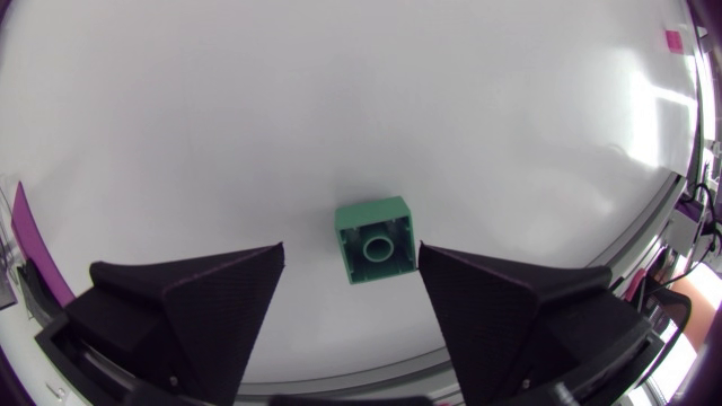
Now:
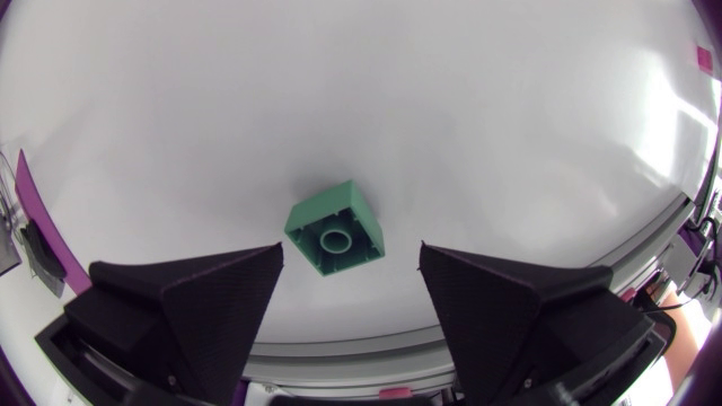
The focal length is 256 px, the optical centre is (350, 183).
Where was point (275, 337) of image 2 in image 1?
[295, 374]
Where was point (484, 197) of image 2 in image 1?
[487, 212]
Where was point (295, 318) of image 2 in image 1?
[314, 352]
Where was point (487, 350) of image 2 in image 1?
on the gripper
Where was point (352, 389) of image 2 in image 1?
out of view
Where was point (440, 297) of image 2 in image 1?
on the gripper
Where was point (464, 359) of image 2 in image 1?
on the gripper
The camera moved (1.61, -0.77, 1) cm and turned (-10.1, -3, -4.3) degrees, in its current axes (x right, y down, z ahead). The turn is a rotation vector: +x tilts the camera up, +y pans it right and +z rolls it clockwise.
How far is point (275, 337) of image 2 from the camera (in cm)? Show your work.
In image 1: (295, 374)
Lens distortion: too large to triangulate
Estimated depth: about 19.2 cm
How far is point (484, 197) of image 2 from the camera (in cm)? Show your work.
In image 1: (487, 212)
Lens distortion: too large to triangulate
Estimated depth: about 11.8 cm
